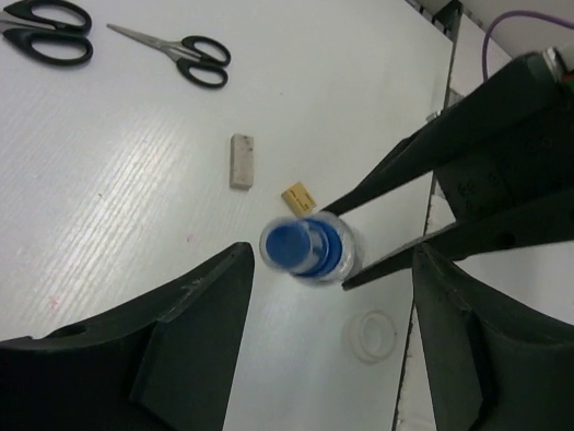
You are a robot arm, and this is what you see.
Question: The black-handled scissors located at (18, 23) - right of the hand or not? Reply YES or NO.
Answer: NO

Question: Would the black-handled scissors located at (18, 23) remain out ahead of the end effector after it moves 20 cm forward? Reply YES or NO.
Answer: YES

Question: From the camera, how far is the bottle? Reply in plain English.
Answer: Maybe 14.7 cm.

Question: How far should the hand move laterally to line up with the bottle? Reply in plain English.
Answer: That's 0.5 cm left.

